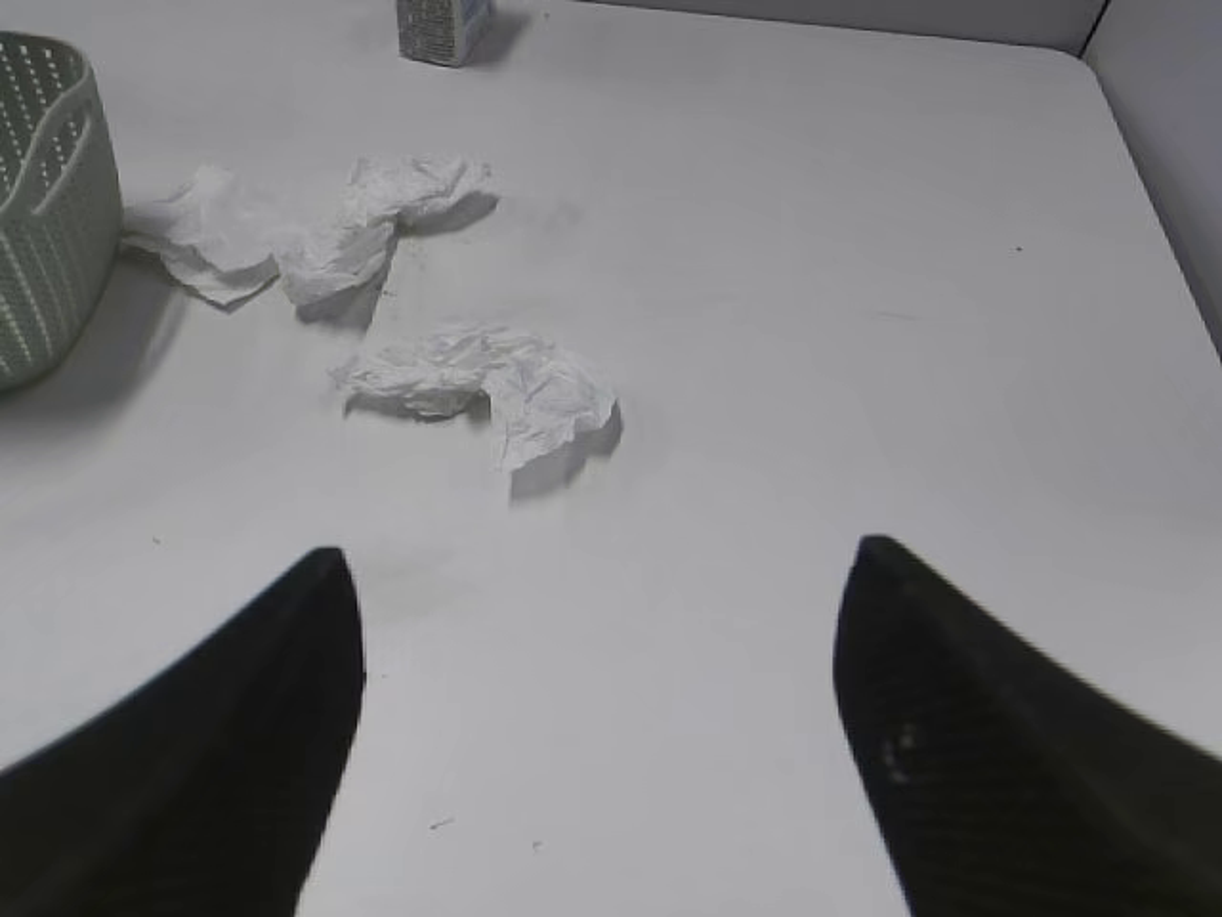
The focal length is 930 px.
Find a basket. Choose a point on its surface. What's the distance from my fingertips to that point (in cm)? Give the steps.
Where the fingertips would meet: at (606, 620), depth ~ 12.1 cm
Basket: at (62, 211), depth ~ 38.0 cm
Forward = object depth - fingertip depth = 38.0 - 12.1 = 25.9 cm
Right of the fingertips ~ -22.1 cm
Down from the fingertips ~ -11.1 cm
Distance = sqrt(forward**2 + right**2 + down**2) = sqrt(25.9**2 + (-22.1)**2 + (-11.1)**2) = 35.8 cm
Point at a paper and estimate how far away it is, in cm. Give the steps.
Pixel: (545, 392)
Edge pixels: (385, 345), (588, 431)
Span in pixels = sqrt((588 - 385)**2 + (431 - 345)**2) = 220 px
Physical span ~ 10.0 cm
Distance from the camera = focal length * physical span / span in pixels = 930 * 10.0 / 220 = 42.3 cm
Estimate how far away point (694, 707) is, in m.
0.326
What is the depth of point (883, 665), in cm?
10.6
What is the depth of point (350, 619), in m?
0.114
